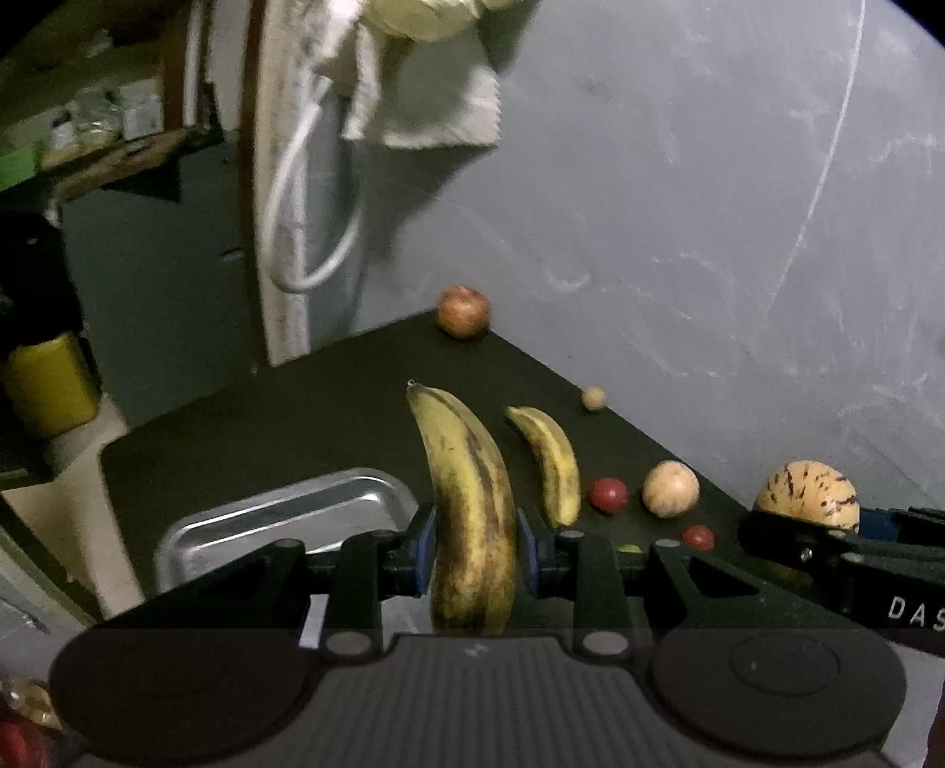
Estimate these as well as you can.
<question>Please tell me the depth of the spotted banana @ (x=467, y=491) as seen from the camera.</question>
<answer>roughly 0.146 m</answer>
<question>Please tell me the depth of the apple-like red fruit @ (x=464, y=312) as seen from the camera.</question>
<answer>roughly 0.504 m</answer>
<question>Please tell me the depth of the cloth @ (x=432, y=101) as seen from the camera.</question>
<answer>roughly 0.405 m</answer>
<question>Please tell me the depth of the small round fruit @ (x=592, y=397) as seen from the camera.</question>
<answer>roughly 0.464 m</answer>
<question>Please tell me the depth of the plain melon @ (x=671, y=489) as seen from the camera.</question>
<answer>roughly 0.356 m</answer>
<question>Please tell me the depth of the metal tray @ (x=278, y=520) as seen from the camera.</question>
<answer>roughly 0.307 m</answer>
